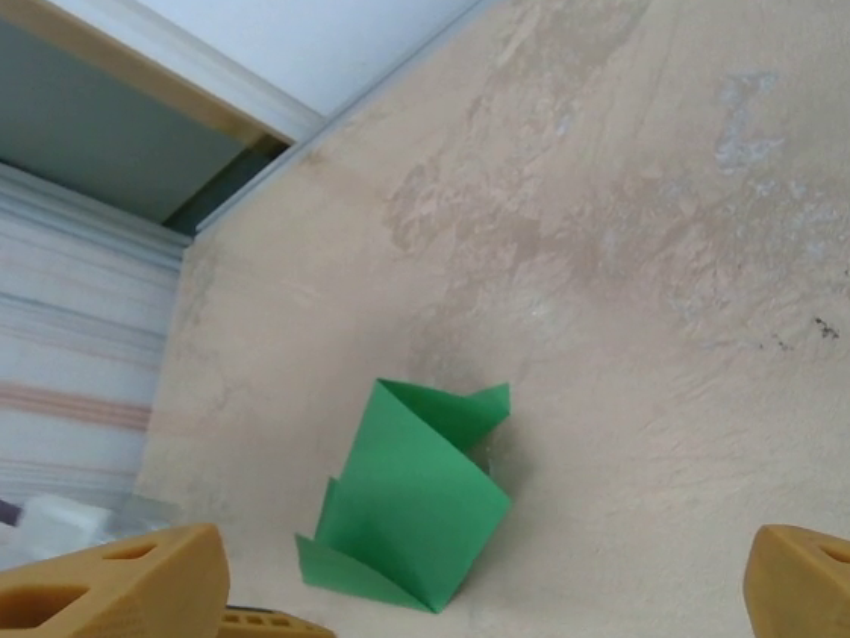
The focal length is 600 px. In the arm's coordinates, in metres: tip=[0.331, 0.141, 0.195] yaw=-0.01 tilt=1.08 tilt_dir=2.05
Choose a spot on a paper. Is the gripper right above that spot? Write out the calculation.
Paper: at (412, 511)
Where the gripper would land: (820, 583)
Error right in the picture ≈ -0.186 m
Error up in the picture ≈ 0.040 m
Picture right, in the arm's axes = (cos(yaw), sin(yaw)) = (cos(-0.01), sin(-0.01)) = (1.000, -0.010)
Picture up, in the arm's axes = (-sin(yaw), cos(yaw)) = (0.010, 1.000)
Move = error right × picture right + error up × picture up = -0.186 × (1.000, -0.010) + 0.040 × (0.010, 1.000) = (-0.186, 0.042) m
Goal = tip + move = (0.331, 0.141) + (-0.186, 0.042) = (0.145, 0.183) m
Distance to move = √((-0.186)² + 0.042²) = 0.191 m
Lined up (within 0.02 m)? 0.191 ≥ 0.02, so no
